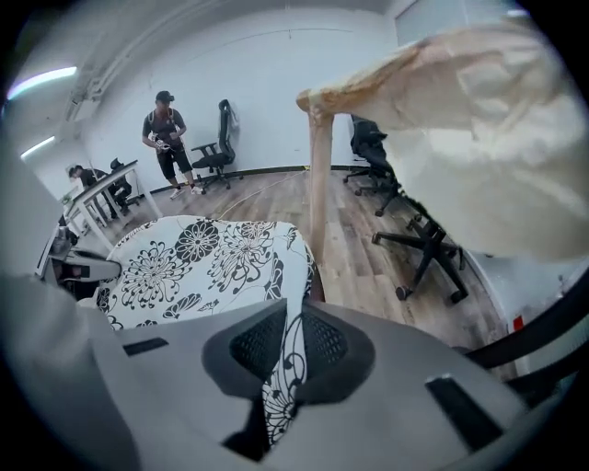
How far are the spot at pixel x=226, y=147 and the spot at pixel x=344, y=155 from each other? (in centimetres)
approx 164.1cm
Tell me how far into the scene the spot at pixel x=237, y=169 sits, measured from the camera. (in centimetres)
Approximately 205.2cm.
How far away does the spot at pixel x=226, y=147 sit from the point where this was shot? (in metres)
Somewhere near 1.534m.
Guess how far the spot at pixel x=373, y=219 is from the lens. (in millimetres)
The camera is 1009mm from the spot at pixel x=373, y=219.
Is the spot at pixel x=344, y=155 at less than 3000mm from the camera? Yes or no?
yes
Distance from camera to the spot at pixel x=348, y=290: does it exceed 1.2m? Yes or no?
no
